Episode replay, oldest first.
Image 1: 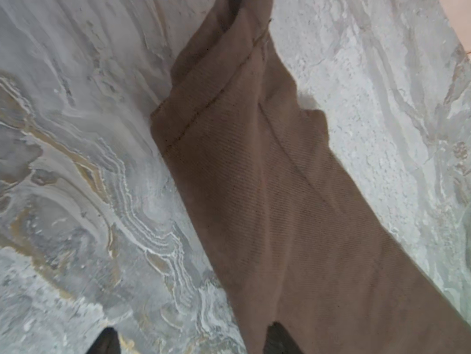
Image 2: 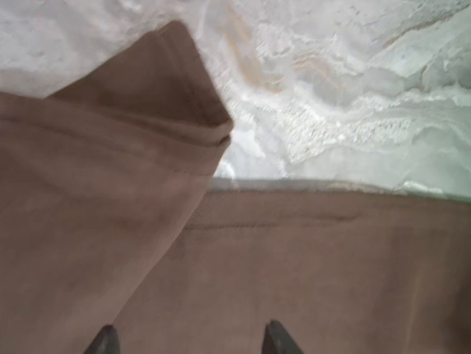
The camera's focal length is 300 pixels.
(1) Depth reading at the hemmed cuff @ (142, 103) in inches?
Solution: 6.3
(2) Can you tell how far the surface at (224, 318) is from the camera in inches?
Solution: 7.6
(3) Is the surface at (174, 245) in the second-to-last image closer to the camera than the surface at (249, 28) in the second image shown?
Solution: Yes
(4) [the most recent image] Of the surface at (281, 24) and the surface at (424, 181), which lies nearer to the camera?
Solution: surface at (281, 24)
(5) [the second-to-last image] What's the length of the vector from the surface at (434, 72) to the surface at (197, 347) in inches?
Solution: 10.9
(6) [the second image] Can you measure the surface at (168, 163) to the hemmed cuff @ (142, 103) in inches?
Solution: 1.4
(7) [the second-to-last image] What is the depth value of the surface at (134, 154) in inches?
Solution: 5.4
